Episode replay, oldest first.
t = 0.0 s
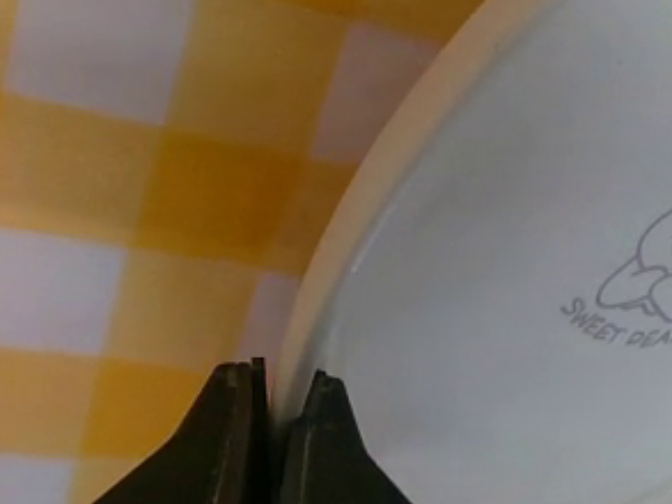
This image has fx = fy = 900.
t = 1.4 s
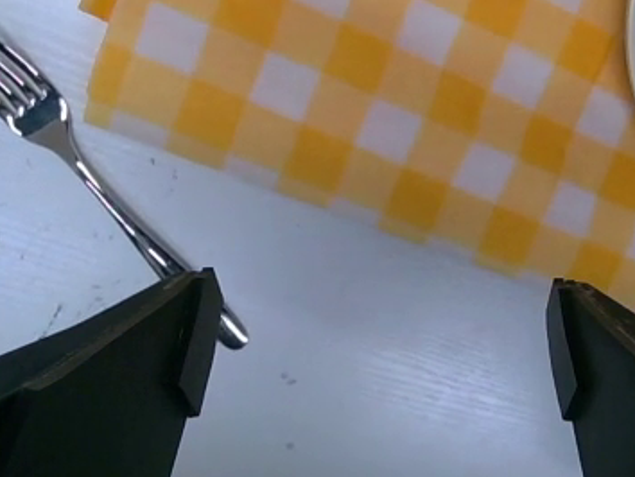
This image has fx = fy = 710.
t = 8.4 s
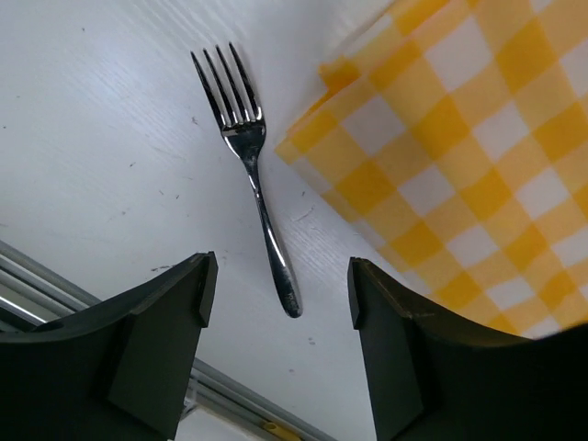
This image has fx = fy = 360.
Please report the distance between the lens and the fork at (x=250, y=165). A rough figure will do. 21 cm.
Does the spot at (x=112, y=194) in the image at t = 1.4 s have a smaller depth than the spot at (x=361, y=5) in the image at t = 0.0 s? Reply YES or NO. NO.
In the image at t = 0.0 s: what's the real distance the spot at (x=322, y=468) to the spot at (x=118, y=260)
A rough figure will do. 8 cm.
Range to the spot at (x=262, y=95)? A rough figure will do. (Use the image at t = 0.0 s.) 15 cm.
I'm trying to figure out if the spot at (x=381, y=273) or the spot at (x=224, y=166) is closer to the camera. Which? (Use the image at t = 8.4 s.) The spot at (x=381, y=273).
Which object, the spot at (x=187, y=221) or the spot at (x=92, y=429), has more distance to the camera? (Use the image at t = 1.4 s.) The spot at (x=187, y=221).
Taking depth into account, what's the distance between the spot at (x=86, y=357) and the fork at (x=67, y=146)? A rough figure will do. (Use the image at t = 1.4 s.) 25 cm.
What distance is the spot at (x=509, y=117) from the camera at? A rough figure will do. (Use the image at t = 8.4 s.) 19 cm.
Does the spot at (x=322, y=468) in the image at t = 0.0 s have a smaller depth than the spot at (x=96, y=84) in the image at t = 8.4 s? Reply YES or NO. YES.
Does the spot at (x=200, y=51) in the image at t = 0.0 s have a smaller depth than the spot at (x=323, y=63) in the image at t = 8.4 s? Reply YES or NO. YES.
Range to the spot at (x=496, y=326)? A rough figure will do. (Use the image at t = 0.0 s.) 18 cm.
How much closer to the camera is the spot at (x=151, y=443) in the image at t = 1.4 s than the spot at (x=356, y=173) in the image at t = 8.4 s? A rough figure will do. 8 cm.
